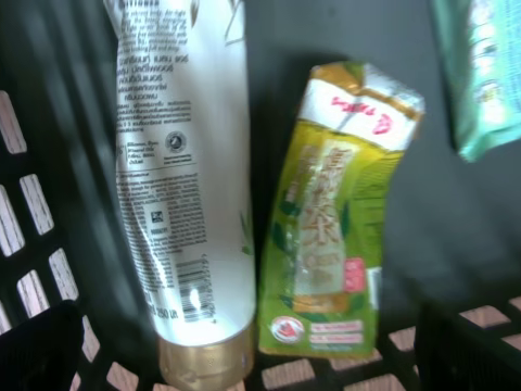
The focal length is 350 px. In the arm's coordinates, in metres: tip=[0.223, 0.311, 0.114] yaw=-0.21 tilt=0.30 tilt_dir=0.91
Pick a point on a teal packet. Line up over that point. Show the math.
Teal packet: pixel (513, 41)
Where the gripper would land: (218, 228)
Error right in the image ≈ 0.138 m
Error up in the image ≈ 0.094 m
Image right, in the arm's axes = (cos(yaw), sin(yaw)) = (cos(-0.21), sin(-0.21)) = (0.978, -0.208)
Image up, in the arm's axes = (-sin(yaw), cos(yaw)) = (0.208, 0.978)
Move = error right · image right + error up · image up = 0.138 · (0.978, -0.208) + 0.094 · (0.208, 0.978) = (0.155, 0.063) m
New position = tip + move = (0.223, 0.311) + (0.155, 0.063) = (0.378, 0.374) m
Distance to move = √(0.155² + 0.063²) = 0.167 m
Lined up already (within 0.02 m)? 0.167 ≥ 0.02, so no
